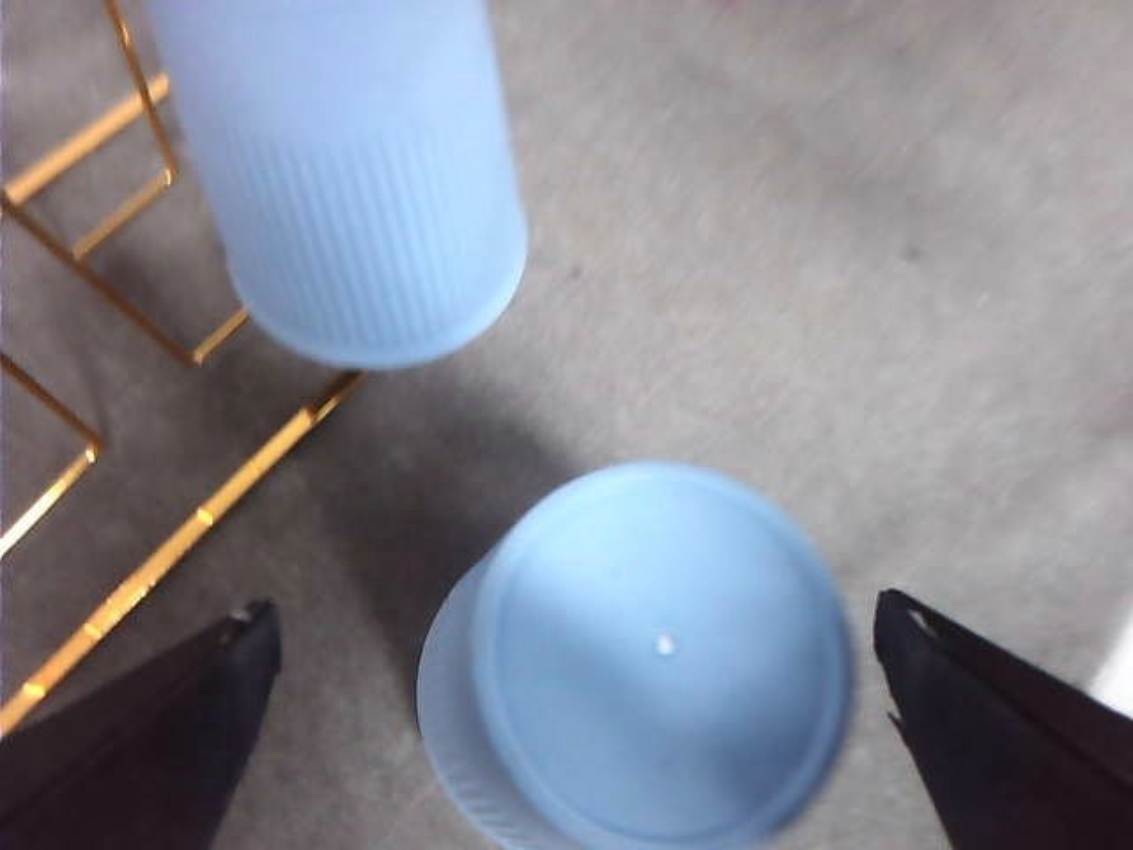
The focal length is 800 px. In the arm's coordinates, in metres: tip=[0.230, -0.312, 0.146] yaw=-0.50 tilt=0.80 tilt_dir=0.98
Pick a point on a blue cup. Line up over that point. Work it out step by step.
Blue cup: at (344, 123)
Where the gripper would land: (586, 619)
Offset right in the picture: about -0.044 m
Offset up in the picture: about 0.087 m
Picture right, in the arm's axes = (cos(yaw), sin(yaw)) = (cos(-0.50), sin(-0.50)) = (0.878, -0.479)
Picture up, in the arm's axes = (-sin(yaw), cos(yaw)) = (0.479, 0.878)
Move = offset right * picture right + offset up * picture up = -0.044 * (0.878, -0.479) + 0.087 * (0.479, 0.878) = (0.003, 0.097) m
Target = tip + move = (0.230, -0.312) + (0.003, 0.097) = (0.233, -0.215) m
Distance to move = sqrt(0.003^2 + 0.097^2) = 0.097 m
Lined up before the move (within 0.02 m)? 0.097 >= 0.02, so no
